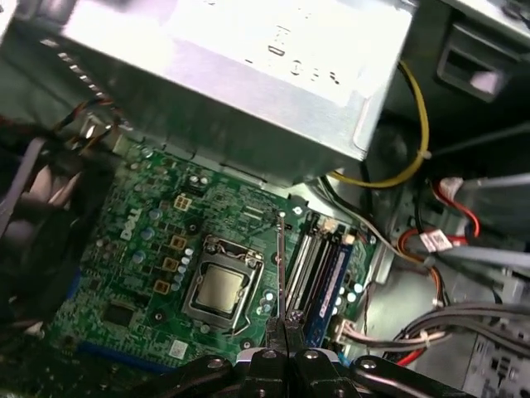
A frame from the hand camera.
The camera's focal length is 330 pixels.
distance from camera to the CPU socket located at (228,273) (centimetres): 26
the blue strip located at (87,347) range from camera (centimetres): 25
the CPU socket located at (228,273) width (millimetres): 51
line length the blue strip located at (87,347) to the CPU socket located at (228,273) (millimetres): 120
